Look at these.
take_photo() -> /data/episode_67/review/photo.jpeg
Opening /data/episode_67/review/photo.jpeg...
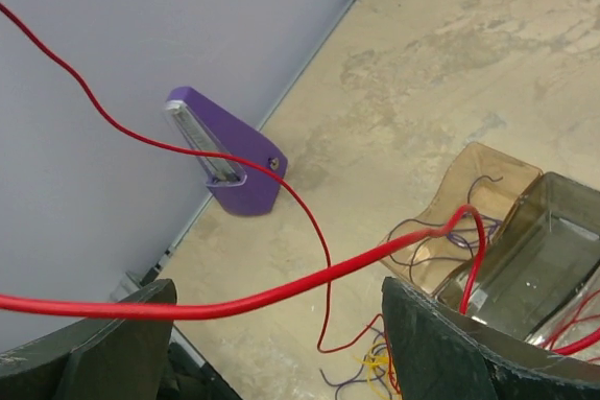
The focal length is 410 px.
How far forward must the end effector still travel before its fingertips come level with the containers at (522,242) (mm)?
~183 millimeters

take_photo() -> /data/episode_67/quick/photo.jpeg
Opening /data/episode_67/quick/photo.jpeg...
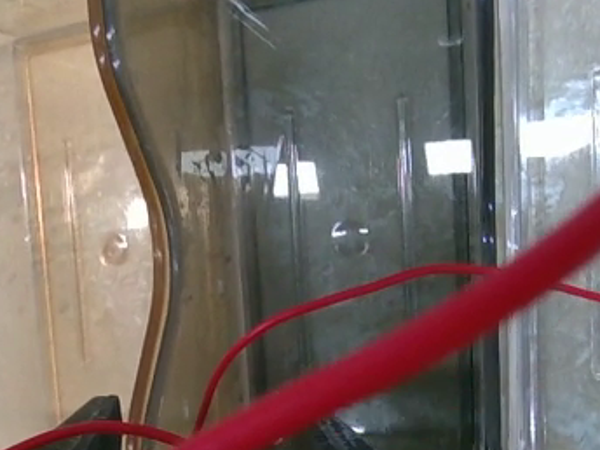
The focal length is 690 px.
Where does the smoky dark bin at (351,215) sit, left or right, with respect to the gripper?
right

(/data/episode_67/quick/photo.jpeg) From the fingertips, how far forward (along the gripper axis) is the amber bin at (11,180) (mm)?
~115 millimeters

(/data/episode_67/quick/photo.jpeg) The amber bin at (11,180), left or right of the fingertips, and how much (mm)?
69 millimeters to the left

